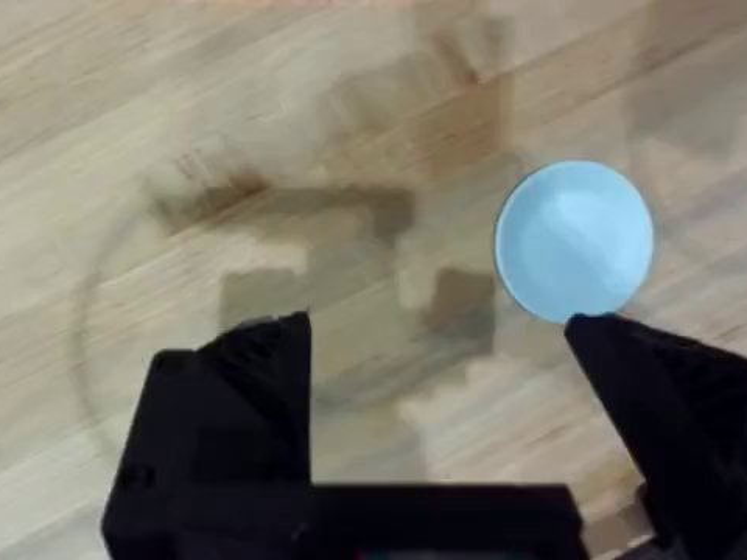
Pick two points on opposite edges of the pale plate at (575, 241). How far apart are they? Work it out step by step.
Actual span ≈ 11.6 cm
Edges: (493, 257), (652, 223)
Span in the image = √((652 - 493)² + (257 - 223)²) = 163 px
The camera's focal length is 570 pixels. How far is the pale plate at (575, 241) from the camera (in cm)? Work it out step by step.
Distance = focal length · actual span / span in the image = 570 · 11.6 / 163 = 40.6 cm
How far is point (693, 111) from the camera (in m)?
0.406
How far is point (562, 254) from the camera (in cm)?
40.1
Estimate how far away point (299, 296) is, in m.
0.392
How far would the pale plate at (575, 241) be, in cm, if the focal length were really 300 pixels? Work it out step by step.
Distance = focal length · actual span / span in the image = 300 · 11.6 / 163 = 21.3 cm
